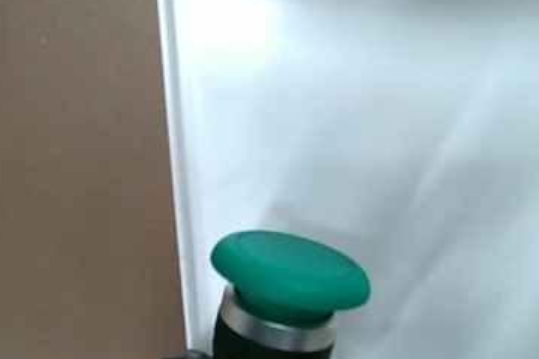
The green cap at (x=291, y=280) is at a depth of 131 mm.
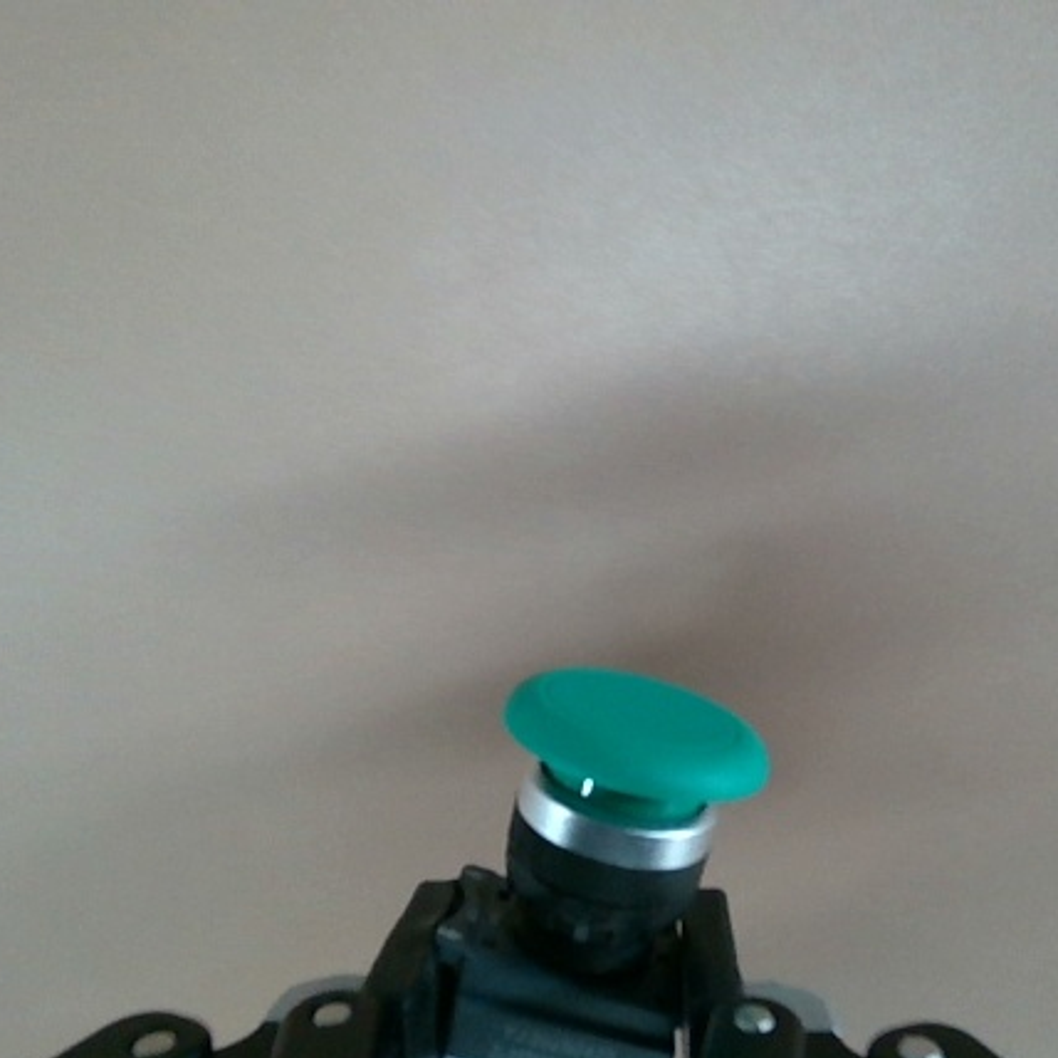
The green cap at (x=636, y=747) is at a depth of 133 mm.
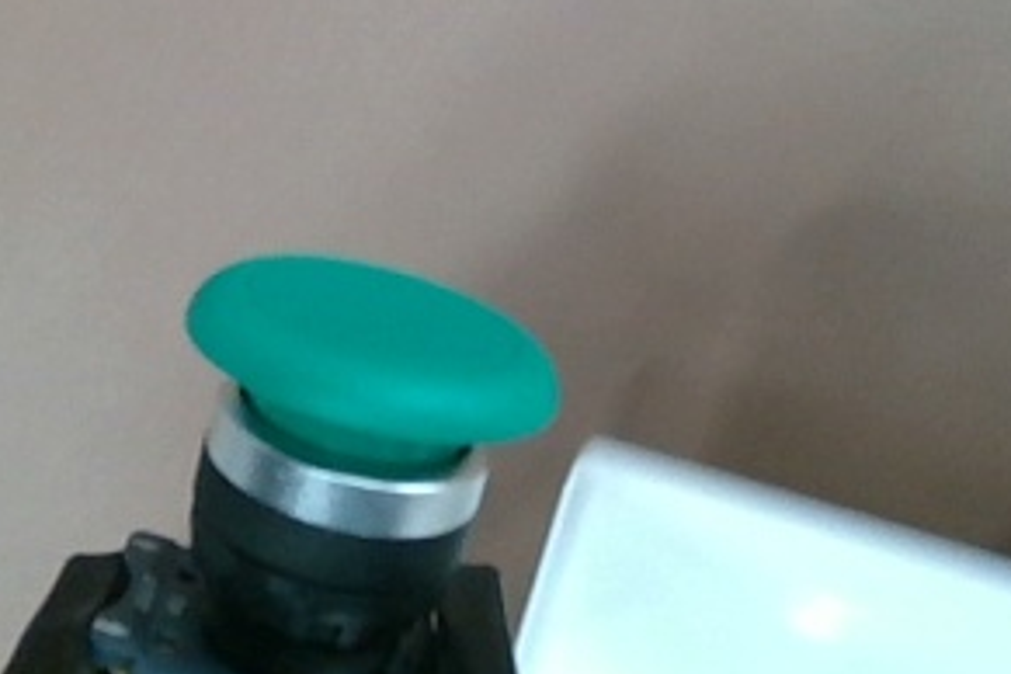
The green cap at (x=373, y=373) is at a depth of 132 mm.
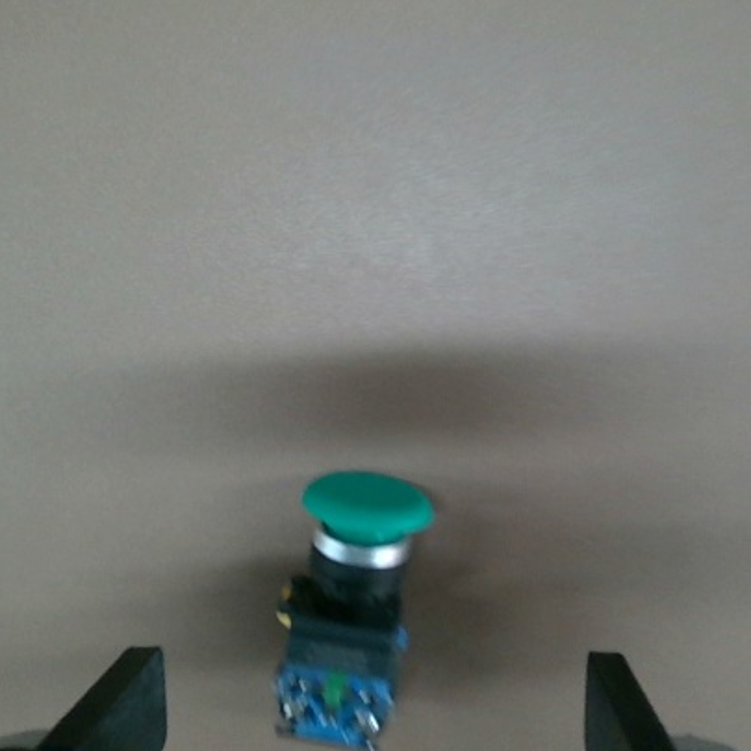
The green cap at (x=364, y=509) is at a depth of 204 mm.
